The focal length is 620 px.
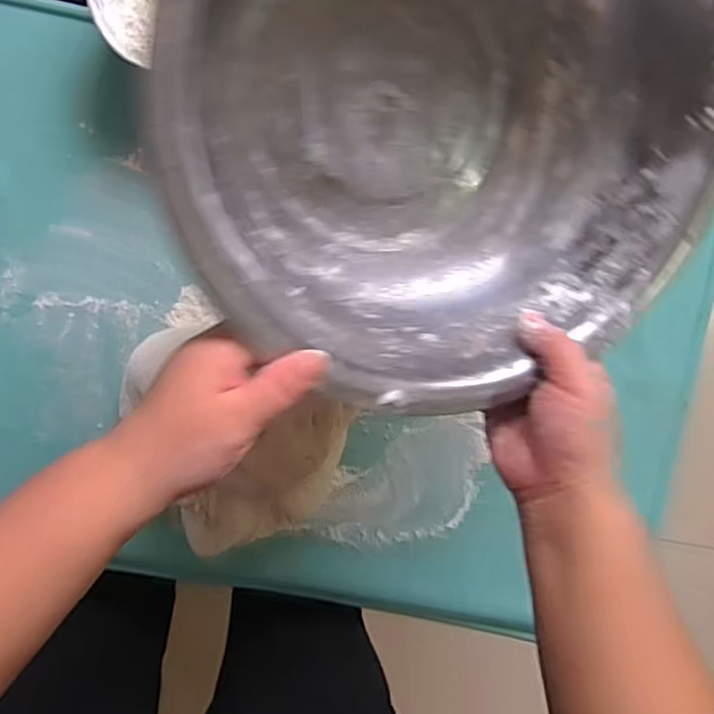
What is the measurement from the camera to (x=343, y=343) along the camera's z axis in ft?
1.174

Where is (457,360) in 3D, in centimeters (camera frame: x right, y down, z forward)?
(5.6, -0.2, 39.2)

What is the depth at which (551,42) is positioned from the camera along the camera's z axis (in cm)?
42.2

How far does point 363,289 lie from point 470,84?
161mm

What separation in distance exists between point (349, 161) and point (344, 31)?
8.3cm

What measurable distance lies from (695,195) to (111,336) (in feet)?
1.446

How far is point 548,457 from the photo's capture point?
374 mm

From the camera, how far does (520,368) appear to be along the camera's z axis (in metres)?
0.388

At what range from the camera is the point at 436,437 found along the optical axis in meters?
0.607

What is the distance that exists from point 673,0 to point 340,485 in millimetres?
446

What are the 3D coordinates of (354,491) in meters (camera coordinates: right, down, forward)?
(-0.009, 0.115, 0.606)

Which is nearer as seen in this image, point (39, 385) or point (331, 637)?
point (39, 385)

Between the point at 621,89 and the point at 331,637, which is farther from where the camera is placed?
the point at 331,637

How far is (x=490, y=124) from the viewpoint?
0.433 m

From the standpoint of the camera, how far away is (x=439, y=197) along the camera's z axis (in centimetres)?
44.3

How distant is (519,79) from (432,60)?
6.5cm

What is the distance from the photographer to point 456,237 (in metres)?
0.452

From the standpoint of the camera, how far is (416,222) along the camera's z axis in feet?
1.450

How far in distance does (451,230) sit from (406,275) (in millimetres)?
48

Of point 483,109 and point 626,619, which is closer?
point 626,619

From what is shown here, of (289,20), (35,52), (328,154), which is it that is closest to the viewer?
(289,20)

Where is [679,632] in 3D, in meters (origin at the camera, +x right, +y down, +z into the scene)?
(0.146, 0.123, 0.356)

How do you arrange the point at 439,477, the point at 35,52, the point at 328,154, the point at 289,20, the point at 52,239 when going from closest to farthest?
1. the point at 289,20
2. the point at 328,154
3. the point at 35,52
4. the point at 52,239
5. the point at 439,477
